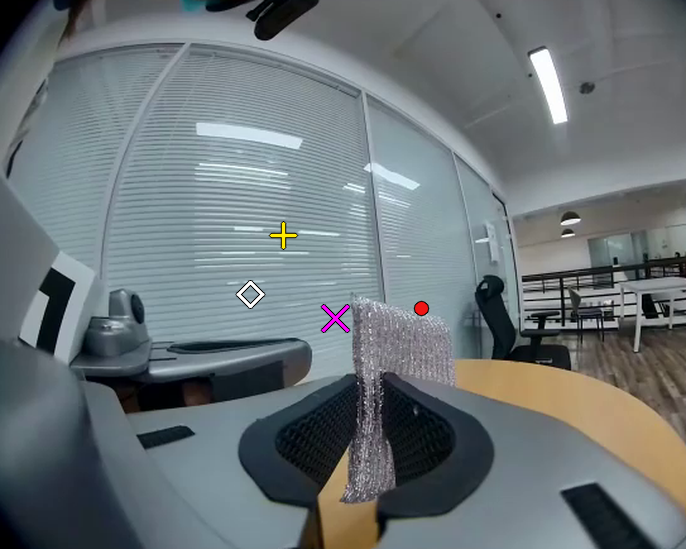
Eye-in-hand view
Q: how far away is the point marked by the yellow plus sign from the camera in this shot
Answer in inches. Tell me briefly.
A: 26.2 inches.
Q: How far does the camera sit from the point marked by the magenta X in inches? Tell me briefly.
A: The point marked by the magenta X sits about 28.6 inches away.
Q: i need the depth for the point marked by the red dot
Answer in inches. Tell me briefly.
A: 38.6 inches, roughly.
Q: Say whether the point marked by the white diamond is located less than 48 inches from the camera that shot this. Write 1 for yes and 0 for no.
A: 1
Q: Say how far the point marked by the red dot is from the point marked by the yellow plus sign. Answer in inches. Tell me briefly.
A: Somewhere around 30.8 inches.
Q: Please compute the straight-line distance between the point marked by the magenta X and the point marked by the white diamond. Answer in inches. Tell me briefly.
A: Roughly 12.5 inches in a straight line.
